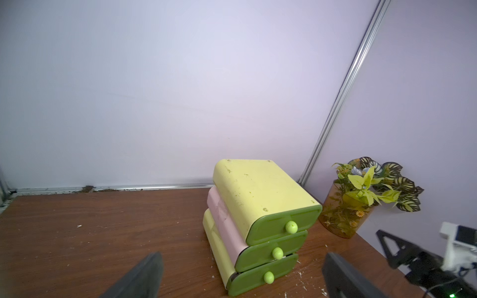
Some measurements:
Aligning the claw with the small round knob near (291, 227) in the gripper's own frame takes 10.4 centimeters right and 17.3 centimeters down.
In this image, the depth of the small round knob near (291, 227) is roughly 33.1 centimeters.
